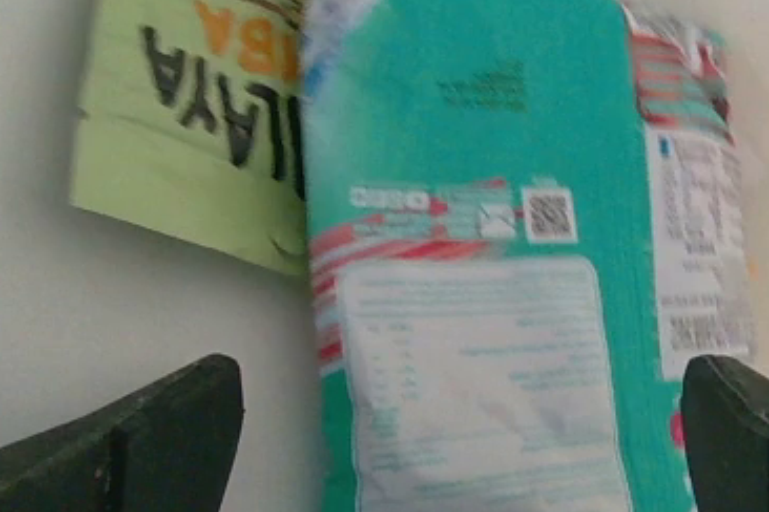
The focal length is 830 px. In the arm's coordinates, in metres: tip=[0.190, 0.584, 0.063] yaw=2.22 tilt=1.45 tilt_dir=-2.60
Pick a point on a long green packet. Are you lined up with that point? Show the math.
Long green packet: pixel (185, 154)
Where the gripper would land if it went straight down: (405, 394)
Gap right in the image: about -0.049 m
Gap up in the image: about 0.038 m
Image right, in the arm's axes = (cos(yaw), sin(yaw)) = (cos(2.22), sin(2.22)) = (-0.605, 0.797)
Image up, in the arm's axes = (-sin(yaw), cos(yaw)) = (-0.797, -0.605)
Move = gap right * image right + gap up * image up = -0.049 * (-0.605, 0.797) + 0.038 * (-0.797, -0.605) = (-0.001, -0.062) m
Target = tip + move = (0.190, 0.584) + (-0.001, -0.062) = (0.189, 0.522) m
Length of the move = sqrt((-0.001)^2 + (-0.062)^2) = 0.062 m
Lined up (within 0.02 m)? 0.062 >= 0.02, so no
